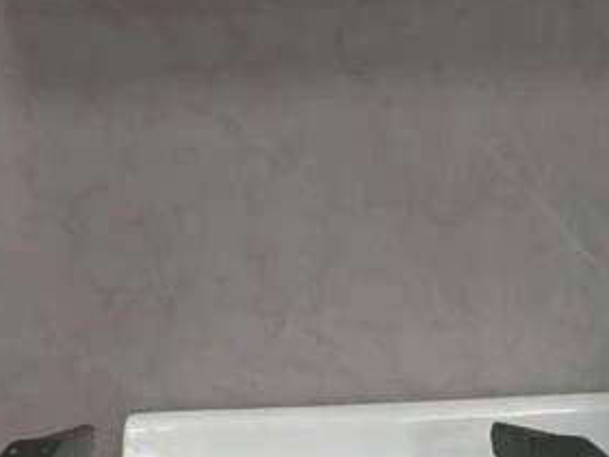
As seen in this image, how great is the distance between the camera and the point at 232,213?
0.597 metres

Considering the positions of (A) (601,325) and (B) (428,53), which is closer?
(B) (428,53)

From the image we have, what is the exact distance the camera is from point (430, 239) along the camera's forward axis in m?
0.615

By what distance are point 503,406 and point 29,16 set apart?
436 mm

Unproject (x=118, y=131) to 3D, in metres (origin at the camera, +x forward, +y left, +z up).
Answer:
(0.576, 0.127, 0.066)

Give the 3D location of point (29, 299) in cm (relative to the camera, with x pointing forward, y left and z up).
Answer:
(60.4, 19.9, -5.2)

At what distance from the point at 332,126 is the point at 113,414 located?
0.269m

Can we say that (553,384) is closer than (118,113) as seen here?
No

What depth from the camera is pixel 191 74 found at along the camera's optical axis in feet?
1.867

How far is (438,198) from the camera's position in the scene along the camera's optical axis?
23.88 inches

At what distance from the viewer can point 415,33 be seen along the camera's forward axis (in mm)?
574

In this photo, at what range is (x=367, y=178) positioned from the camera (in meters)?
0.599

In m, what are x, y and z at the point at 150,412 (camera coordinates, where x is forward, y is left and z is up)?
(0.633, 0.116, -0.138)

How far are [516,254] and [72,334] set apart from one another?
32.6cm

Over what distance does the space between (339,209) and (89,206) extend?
0.571 feet

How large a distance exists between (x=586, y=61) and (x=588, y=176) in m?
0.080

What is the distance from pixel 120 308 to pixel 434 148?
250 millimetres

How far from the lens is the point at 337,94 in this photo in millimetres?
581

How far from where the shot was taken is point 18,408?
2.054 ft

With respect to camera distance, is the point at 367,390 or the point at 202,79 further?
the point at 367,390

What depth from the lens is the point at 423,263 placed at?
2.031 ft
